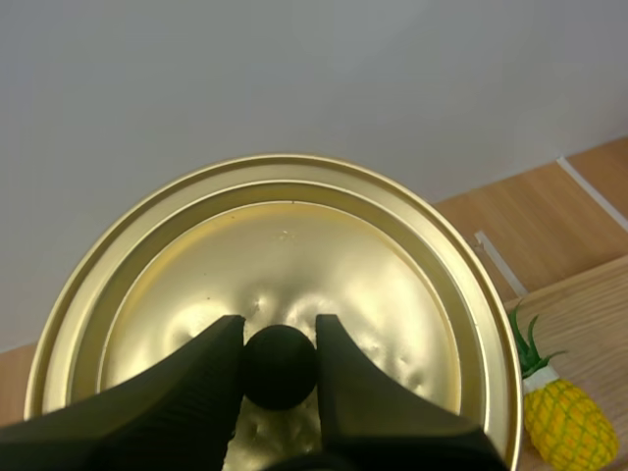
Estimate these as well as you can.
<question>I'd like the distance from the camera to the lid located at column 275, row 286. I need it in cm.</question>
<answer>14.4</answer>
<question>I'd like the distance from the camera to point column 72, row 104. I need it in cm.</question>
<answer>22.4</answer>
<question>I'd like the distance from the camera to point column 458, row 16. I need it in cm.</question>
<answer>27.3</answer>
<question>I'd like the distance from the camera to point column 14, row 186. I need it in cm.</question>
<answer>25.6</answer>
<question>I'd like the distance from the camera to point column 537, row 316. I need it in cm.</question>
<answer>38.8</answer>
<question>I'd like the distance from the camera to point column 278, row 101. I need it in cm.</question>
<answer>27.9</answer>
